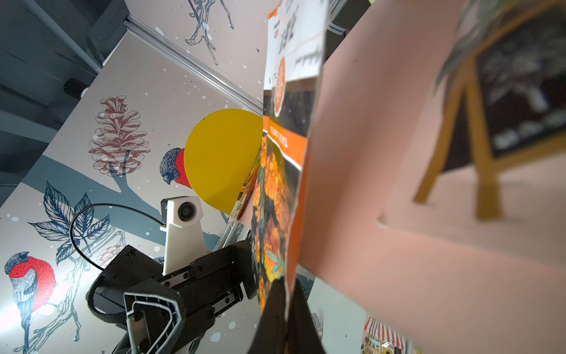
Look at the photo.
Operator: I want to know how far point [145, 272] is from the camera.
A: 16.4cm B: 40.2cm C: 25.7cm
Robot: C
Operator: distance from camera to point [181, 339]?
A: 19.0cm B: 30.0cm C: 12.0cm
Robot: A
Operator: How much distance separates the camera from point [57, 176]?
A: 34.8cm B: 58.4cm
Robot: B
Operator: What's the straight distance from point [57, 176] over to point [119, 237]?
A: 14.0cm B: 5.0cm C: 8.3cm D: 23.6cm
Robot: D
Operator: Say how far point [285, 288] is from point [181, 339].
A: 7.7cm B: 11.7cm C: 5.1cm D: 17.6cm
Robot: D
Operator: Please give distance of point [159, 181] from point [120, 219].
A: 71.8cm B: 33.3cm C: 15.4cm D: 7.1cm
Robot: C
